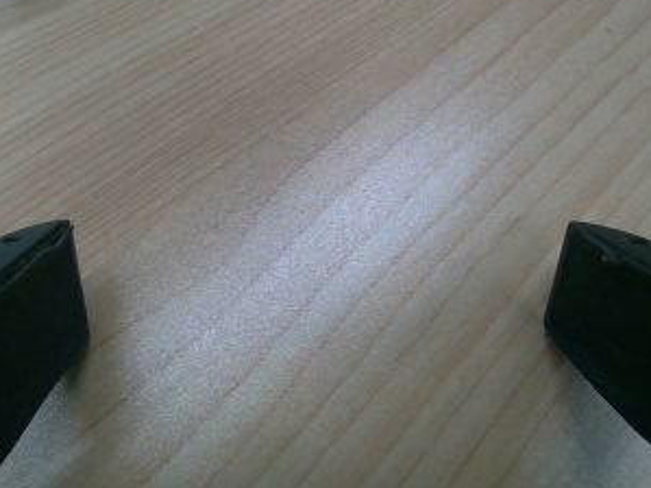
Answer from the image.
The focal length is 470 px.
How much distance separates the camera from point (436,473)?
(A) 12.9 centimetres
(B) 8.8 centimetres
(B) 8.8 centimetres

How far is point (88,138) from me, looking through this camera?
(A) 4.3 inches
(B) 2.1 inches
(A) 4.3 inches

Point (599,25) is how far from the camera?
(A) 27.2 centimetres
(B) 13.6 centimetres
(B) 13.6 centimetres

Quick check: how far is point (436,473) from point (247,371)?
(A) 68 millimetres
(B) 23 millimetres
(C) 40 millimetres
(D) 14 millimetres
(C) 40 millimetres

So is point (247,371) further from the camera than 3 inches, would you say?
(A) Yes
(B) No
(A) Yes

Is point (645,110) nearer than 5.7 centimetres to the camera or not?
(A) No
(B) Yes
(A) No

